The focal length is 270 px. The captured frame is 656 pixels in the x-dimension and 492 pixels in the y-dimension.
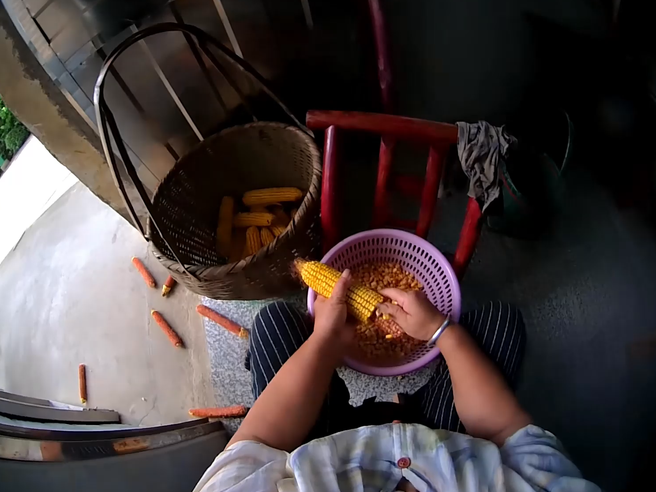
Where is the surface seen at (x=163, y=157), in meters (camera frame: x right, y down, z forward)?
(-0.532, -0.289, 0.734)

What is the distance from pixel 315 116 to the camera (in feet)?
1.455

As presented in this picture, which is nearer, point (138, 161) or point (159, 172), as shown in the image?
point (138, 161)

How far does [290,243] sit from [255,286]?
0.428 feet

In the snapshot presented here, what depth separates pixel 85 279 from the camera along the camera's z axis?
101.6 centimetres

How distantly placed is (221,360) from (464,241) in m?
0.811

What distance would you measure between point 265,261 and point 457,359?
0.390m

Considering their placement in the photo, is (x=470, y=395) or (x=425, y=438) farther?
(x=470, y=395)

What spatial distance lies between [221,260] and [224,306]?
0.550ft

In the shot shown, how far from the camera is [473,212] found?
456 millimetres

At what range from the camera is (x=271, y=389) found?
0.330 meters

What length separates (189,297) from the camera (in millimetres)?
944

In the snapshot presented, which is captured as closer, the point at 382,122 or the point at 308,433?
the point at 308,433

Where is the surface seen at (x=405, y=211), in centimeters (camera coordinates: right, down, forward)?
(15.9, -6.9, 53.7)

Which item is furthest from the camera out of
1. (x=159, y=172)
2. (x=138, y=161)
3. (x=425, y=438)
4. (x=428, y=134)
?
(x=159, y=172)

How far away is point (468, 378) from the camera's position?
30.4 centimetres

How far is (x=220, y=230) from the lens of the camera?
0.900m

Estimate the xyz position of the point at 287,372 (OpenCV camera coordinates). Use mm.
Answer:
(-54, 174, 343)

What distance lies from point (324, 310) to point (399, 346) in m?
0.224

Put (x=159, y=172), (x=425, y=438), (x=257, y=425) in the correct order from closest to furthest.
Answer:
(x=425, y=438)
(x=257, y=425)
(x=159, y=172)

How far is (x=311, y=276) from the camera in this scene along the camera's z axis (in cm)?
46.1

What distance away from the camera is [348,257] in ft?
1.931

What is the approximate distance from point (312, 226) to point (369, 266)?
0.525 ft
